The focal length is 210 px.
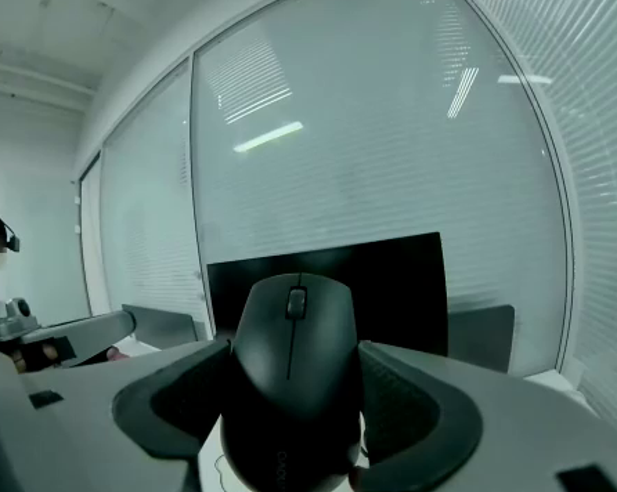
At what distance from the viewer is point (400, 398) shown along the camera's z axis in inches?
2.79

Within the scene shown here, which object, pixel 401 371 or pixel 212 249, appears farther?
pixel 212 249

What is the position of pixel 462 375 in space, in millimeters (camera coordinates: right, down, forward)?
(57, 48, 61)

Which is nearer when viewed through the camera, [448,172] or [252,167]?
[448,172]

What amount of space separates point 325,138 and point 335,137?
0.103 ft

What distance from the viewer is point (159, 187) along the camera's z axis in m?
0.912

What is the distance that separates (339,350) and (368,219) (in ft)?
1.703

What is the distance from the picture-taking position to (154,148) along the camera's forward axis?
935 mm

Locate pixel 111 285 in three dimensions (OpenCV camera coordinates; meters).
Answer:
(-1.474, 0.312, 1.181)

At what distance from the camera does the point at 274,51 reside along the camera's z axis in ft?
2.156

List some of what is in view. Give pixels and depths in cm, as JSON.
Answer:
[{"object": "black computer mouse", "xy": [291, 387], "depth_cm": 8.7}]

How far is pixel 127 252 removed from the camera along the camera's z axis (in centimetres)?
105.6

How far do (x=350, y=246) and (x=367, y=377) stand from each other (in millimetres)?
330

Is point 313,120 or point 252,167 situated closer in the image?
point 313,120

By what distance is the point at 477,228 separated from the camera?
1.560 ft

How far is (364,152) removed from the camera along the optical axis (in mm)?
573

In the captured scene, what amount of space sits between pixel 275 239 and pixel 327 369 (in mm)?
607

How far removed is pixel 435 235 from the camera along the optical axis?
348 mm
